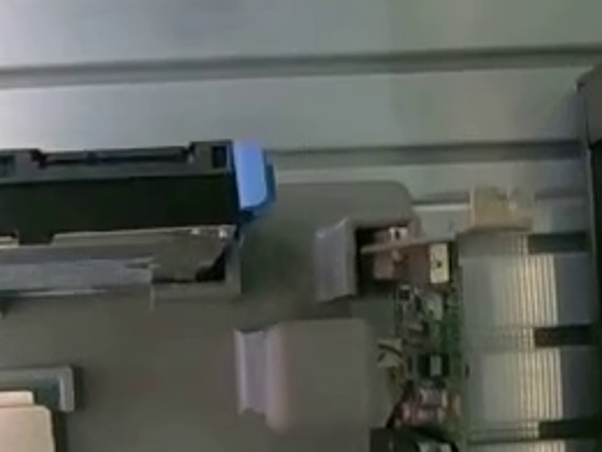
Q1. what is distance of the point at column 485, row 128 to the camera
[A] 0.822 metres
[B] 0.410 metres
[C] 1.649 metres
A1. [B] 0.410 metres

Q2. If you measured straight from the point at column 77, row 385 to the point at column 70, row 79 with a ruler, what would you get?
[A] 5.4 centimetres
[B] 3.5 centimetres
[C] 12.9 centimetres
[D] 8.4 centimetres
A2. [C] 12.9 centimetres

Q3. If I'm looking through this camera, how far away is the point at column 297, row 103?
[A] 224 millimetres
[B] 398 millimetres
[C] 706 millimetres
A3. [B] 398 millimetres

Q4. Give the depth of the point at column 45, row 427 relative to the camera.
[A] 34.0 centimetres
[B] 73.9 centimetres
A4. [A] 34.0 centimetres

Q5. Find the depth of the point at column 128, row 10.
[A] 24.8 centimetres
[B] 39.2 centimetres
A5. [B] 39.2 centimetres

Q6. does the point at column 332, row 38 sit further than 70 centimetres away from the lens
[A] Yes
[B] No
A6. [B] No

